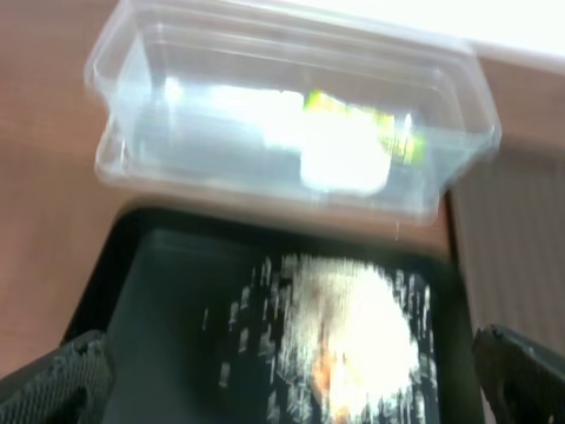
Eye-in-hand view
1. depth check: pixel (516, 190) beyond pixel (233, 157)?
Yep
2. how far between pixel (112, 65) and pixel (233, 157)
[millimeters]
Approximately 117 mm
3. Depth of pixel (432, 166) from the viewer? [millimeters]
Approximately 319 mm
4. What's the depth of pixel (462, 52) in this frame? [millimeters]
Approximately 347 mm
